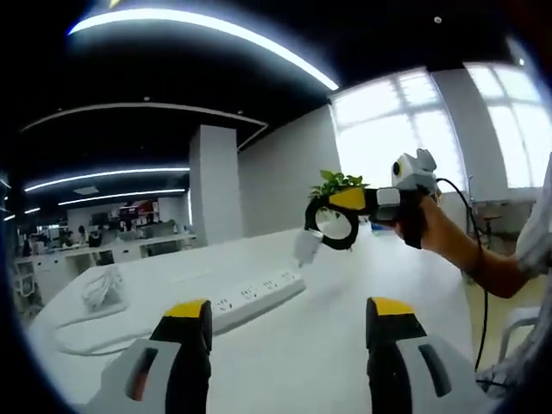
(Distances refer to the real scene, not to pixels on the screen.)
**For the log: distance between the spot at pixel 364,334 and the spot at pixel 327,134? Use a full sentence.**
The Euclidean distance from the spot at pixel 364,334 to the spot at pixel 327,134 measures 111.6 inches.

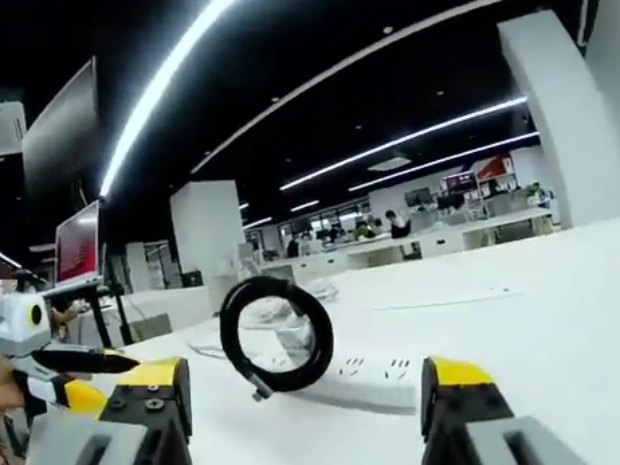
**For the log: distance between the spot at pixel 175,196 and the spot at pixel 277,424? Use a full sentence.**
The Euclidean distance from the spot at pixel 175,196 to the spot at pixel 277,424 measures 219.4 inches.

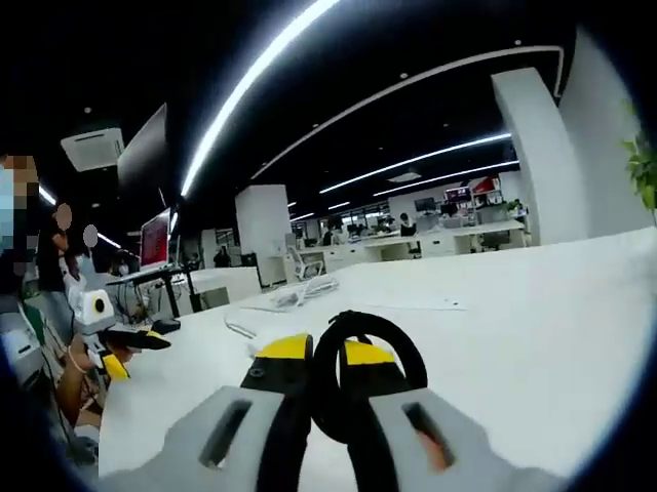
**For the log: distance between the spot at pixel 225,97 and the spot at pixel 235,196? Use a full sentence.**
The Euclidean distance from the spot at pixel 225,97 to the spot at pixel 235,196 measures 139.0 inches.

